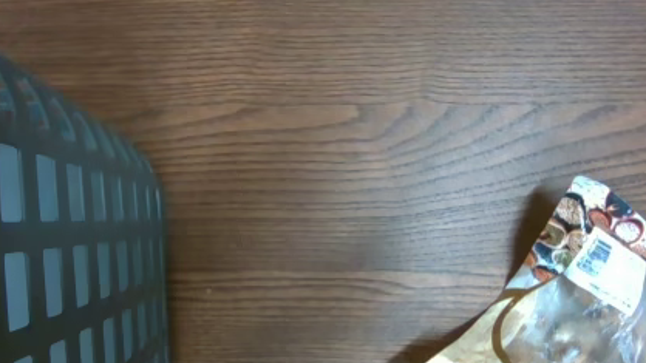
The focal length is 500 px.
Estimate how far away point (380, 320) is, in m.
0.376
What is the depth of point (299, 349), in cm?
38.0
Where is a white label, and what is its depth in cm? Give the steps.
Pixel: (608, 271)
Edges: (580, 251), (642, 291)
Apparent span = sqrt((642 - 580)^2 + (291 - 251)^2) = 74 px
Real span: about 4.9 cm
Depth = focal length * real span / apparent span = 500 * 4.9 / 74 = 33.1 cm
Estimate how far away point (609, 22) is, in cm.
35.9
